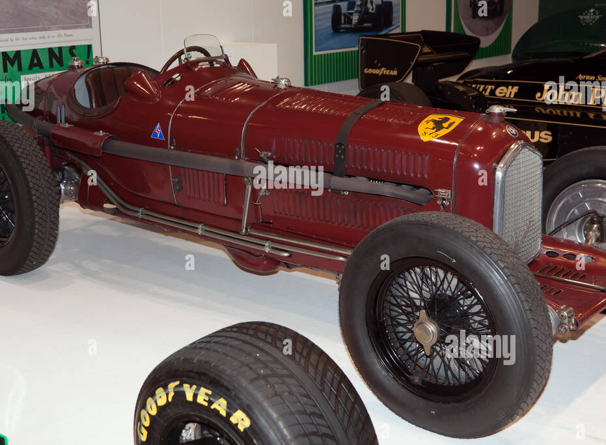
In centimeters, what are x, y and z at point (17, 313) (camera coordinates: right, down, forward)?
(-159, 51, 434)

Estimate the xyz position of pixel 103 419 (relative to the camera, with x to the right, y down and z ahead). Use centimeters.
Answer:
(-82, 81, 321)

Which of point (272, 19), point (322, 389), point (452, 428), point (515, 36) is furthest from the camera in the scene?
point (515, 36)

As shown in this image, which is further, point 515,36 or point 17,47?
point 515,36

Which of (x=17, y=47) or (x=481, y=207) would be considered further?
(x=17, y=47)

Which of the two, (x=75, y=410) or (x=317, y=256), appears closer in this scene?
(x=75, y=410)

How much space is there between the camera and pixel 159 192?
469 cm

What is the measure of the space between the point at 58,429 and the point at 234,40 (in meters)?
6.21

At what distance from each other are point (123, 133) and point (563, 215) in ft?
8.74

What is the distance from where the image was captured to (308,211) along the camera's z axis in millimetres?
4106

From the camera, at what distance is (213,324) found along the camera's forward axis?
13.8 ft

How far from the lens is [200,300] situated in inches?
179

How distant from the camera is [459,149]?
353cm

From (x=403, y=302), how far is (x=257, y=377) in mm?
1481

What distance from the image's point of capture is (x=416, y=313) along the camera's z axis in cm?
317

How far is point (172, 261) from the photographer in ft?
17.2

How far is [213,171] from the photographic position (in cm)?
421

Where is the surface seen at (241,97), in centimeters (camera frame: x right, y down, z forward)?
(-35, -71, 441)

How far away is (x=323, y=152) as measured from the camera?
3.94m

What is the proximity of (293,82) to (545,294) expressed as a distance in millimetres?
6645

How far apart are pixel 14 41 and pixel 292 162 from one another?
11.6 feet

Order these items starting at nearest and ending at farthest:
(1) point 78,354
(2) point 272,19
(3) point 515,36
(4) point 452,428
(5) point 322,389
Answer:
(5) point 322,389, (4) point 452,428, (1) point 78,354, (2) point 272,19, (3) point 515,36

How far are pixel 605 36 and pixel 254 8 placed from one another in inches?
147
